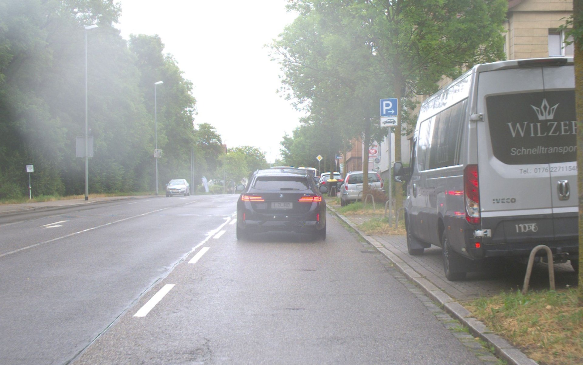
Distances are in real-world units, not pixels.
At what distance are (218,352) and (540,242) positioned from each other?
4.63 m

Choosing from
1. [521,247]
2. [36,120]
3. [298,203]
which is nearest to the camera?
[521,247]

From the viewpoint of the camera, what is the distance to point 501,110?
38.9ft

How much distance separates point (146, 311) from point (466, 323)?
3327 millimetres

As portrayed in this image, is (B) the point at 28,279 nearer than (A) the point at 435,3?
Yes

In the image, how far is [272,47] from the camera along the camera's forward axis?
35.6 m

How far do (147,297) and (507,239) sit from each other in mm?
4170

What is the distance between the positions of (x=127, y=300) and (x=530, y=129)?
495 cm

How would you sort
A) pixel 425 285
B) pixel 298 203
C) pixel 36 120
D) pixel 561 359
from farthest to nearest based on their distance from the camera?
pixel 36 120
pixel 298 203
pixel 425 285
pixel 561 359

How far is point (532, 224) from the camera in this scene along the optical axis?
11785 millimetres

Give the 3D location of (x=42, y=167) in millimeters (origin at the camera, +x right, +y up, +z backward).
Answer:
(-14822, 658, -62562)

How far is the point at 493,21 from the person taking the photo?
25.0m

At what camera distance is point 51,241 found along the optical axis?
21.1 meters

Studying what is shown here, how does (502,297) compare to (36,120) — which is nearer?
(502,297)

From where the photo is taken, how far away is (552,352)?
27.0ft

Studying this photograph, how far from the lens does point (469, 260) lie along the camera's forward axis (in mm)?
13279

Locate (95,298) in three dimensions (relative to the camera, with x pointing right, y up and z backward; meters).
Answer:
(-2.23, -1.37, -11.99)

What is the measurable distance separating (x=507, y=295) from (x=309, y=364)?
4.39 meters

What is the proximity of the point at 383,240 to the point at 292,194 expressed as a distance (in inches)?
97.3

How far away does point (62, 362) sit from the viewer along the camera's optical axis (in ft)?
27.0

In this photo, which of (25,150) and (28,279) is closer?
(28,279)

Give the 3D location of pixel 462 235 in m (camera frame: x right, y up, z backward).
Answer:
(1.99, -0.64, -11.92)

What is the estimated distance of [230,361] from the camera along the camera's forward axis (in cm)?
831
